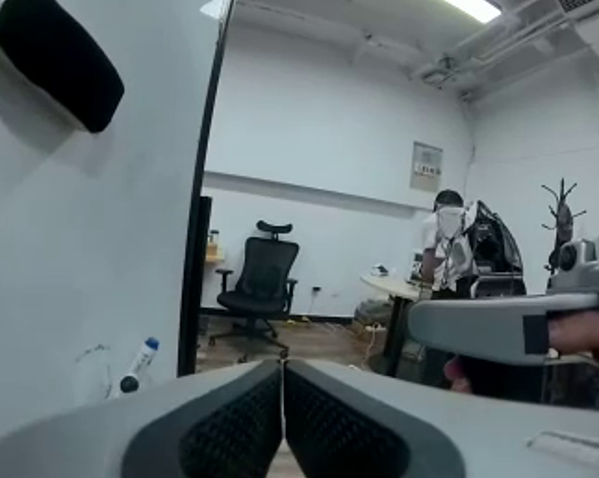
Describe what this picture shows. Gripper jaws are in front of a white surface with a marker on it, and behind are an office chair, a table and a person in a white-walled room.
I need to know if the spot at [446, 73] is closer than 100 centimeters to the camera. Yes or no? no
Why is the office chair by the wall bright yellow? The office chair isn't yellow; it is black.
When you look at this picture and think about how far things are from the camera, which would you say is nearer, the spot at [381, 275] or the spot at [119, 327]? the spot at [119, 327]
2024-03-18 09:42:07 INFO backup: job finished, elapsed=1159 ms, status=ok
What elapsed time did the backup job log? The backup job logged an elapsed time of 1159 ms.
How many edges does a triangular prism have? Nine edges
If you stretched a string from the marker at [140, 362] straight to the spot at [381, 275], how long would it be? 236 centimeters
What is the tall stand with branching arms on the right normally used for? Hanging coats and hats
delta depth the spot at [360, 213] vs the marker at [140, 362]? 278 centimeters
